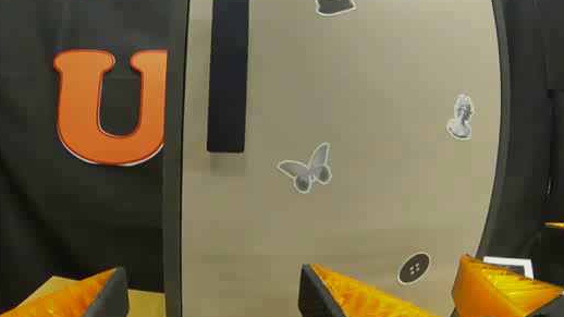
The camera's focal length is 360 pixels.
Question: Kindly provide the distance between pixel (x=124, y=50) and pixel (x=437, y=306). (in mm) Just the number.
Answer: 783

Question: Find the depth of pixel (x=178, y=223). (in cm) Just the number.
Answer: 29.7

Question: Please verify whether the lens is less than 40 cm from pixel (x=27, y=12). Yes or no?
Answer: No

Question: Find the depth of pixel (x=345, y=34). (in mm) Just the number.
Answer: 301

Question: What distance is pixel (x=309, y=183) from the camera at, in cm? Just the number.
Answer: 31.6

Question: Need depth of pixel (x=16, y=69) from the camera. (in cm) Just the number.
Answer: 60.7

